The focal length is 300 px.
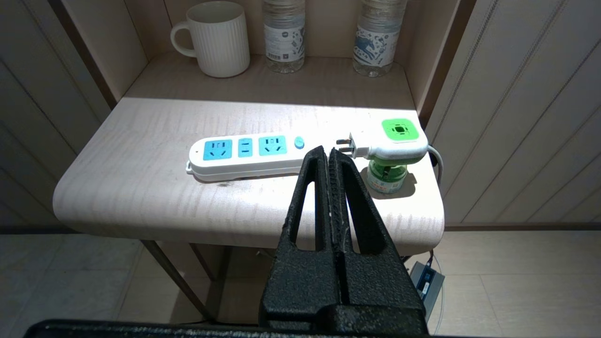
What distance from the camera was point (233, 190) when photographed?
362mm

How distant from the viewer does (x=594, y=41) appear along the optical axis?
0.583 metres

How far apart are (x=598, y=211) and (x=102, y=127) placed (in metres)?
1.501

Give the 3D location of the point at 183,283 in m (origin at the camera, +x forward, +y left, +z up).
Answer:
(0.718, 0.279, -0.273)

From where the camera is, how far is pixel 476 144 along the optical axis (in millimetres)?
822

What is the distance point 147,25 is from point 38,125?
460 millimetres

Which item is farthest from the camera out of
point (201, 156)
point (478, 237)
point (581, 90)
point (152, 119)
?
point (478, 237)

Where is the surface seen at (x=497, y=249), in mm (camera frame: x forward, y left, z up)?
(1184, -786, -320)

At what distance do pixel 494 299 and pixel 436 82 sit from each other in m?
1.027

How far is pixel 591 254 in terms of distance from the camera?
1.160m

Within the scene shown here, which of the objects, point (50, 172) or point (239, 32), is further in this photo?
point (50, 172)

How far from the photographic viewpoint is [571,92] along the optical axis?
0.675 m

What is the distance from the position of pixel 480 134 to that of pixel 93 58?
33.71 inches

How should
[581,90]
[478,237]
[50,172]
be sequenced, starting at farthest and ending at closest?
[478,237] > [50,172] > [581,90]

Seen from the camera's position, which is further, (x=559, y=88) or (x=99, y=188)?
(x=559, y=88)

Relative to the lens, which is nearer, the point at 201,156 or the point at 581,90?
the point at 201,156

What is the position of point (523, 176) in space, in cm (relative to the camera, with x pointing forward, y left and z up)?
(91.5, -68.7, -2.2)

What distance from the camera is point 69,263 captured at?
1.109 metres

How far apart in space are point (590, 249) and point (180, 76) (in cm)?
158.6

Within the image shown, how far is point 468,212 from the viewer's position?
108.3 cm

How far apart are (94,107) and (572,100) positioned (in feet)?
3.705

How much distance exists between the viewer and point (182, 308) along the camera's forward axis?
3.302 feet

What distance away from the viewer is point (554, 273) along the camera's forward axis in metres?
1.120
